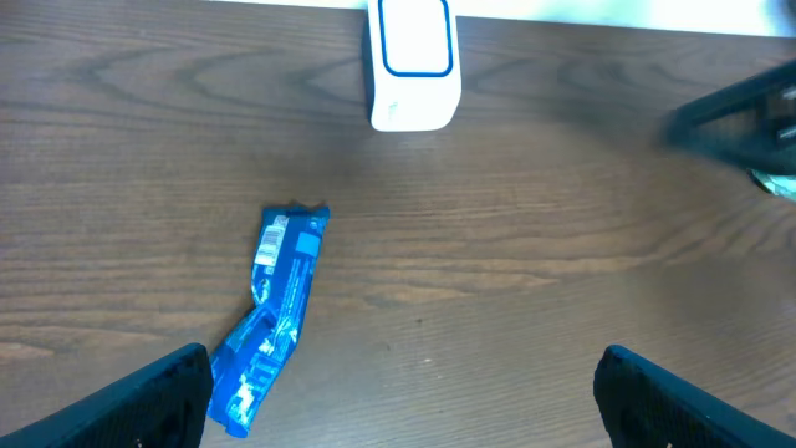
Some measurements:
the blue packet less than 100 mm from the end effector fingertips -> No
